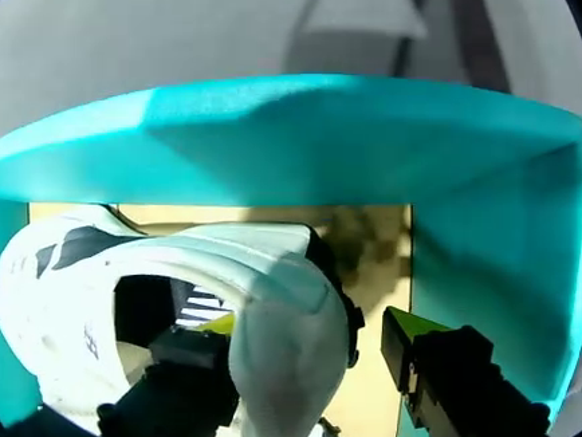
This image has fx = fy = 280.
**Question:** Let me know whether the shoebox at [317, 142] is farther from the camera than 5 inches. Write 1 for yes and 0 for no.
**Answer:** 0

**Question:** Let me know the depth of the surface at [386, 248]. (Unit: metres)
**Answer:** Roughly 0.176 metres.

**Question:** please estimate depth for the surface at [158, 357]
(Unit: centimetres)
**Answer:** Roughly 7.1 centimetres from the viewpoint.

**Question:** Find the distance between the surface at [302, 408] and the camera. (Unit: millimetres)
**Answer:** 67 millimetres from the camera.

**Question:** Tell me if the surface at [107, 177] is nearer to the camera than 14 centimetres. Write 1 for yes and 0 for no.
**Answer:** 1

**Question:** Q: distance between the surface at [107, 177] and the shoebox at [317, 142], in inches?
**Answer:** Around 3.3 inches.

